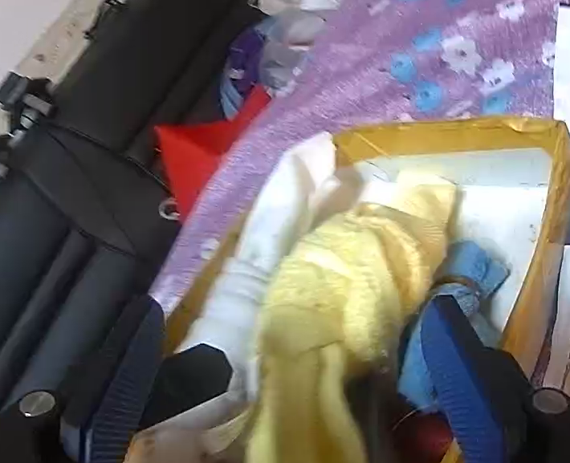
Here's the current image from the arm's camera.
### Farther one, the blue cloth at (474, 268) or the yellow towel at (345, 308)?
The blue cloth.

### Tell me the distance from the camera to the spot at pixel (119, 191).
109.9cm.

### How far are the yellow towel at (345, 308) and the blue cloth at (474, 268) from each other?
6.2cm.

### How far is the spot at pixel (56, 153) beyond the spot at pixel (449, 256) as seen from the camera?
88.0cm.

